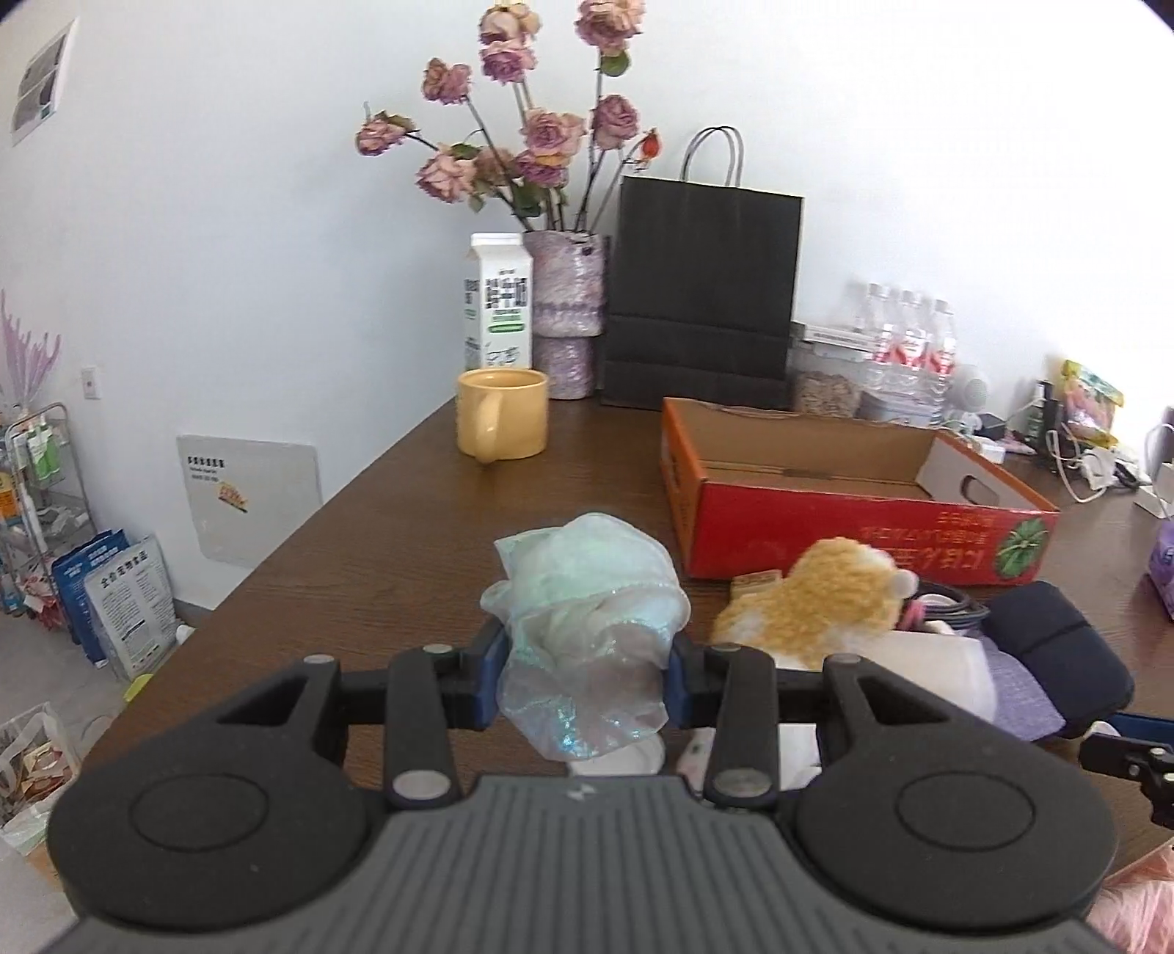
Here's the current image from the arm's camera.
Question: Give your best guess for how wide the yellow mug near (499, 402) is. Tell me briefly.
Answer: My estimate is 9.2 cm.

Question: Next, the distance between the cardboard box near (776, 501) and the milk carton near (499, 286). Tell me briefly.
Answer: About 48.5 cm.

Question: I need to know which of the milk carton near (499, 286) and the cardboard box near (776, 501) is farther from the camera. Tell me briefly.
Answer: I'd go with the milk carton.

